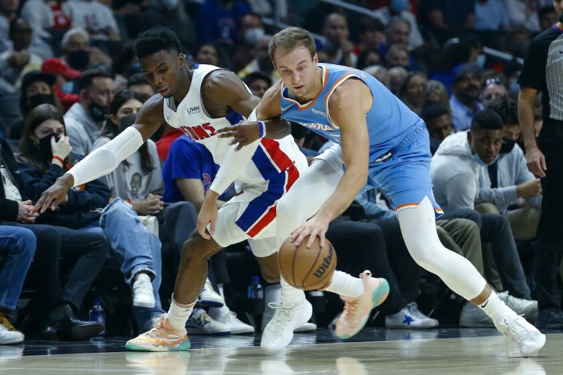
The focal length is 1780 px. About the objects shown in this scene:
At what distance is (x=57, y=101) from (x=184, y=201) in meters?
2.47

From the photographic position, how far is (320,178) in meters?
8.68

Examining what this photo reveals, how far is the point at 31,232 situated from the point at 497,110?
5.69 meters

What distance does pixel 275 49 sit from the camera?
8246 mm

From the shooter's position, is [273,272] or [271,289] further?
[271,289]

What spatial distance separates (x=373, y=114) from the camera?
8.64 metres

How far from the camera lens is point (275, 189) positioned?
999 centimetres

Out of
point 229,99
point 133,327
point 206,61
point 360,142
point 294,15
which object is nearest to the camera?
point 360,142

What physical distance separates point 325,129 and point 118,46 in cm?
1277

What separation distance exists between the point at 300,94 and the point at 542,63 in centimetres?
443

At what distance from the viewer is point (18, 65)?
18595 millimetres

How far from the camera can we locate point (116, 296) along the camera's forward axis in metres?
12.7

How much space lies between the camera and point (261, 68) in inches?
804

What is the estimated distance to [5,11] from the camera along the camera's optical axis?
66.2 ft

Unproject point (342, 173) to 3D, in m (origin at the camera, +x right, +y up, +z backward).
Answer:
(0.30, 0.07, -8.86)

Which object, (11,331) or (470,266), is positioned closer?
(470,266)

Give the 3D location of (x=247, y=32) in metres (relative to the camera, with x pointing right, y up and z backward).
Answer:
(-0.44, 2.02, -23.19)

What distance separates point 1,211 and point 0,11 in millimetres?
9421

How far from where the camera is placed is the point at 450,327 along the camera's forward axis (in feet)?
44.9

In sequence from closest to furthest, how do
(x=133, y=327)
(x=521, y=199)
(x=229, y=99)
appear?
(x=229, y=99), (x=133, y=327), (x=521, y=199)

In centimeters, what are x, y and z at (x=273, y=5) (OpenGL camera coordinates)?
(-12, 265, -2589)

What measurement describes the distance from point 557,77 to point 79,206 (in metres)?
3.43

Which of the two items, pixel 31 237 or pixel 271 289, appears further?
pixel 271 289
